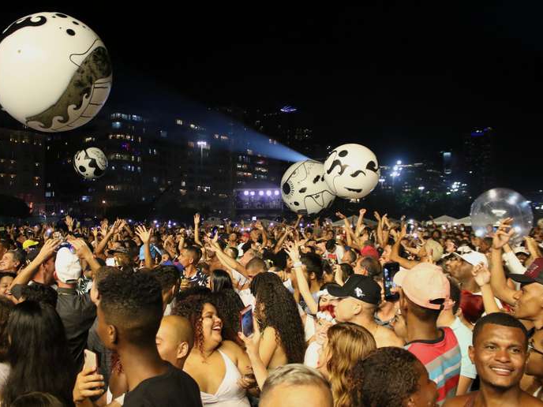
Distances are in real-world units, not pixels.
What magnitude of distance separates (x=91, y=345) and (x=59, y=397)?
1568mm

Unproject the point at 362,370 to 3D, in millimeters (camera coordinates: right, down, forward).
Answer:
(459, 839, 2450)

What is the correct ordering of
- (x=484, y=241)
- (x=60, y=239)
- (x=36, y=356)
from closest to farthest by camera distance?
(x=36, y=356) → (x=60, y=239) → (x=484, y=241)

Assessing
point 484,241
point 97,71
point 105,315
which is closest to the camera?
point 105,315

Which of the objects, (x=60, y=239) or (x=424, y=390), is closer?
(x=424, y=390)

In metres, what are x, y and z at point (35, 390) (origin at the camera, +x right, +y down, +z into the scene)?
(-1.40, 1.11, 2.95)

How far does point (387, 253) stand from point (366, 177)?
2.41m

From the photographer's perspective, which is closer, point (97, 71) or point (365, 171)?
point (97, 71)

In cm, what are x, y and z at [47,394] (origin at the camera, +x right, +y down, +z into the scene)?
(-107, 91, 236)

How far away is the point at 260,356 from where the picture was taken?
4.00 metres

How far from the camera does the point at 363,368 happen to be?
8.04ft

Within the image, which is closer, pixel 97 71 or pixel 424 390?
pixel 424 390

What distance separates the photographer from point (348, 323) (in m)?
3.36

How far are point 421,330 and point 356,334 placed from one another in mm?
581

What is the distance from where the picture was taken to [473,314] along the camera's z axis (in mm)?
5056

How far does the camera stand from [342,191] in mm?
11554

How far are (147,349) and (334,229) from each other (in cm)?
2087

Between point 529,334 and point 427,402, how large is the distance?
8.18 ft

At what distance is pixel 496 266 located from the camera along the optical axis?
507 centimetres

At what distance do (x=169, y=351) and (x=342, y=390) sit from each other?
3.80 feet

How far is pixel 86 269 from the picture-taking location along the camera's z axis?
9091mm

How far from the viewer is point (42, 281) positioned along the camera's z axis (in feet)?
18.3

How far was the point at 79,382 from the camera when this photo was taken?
2720mm
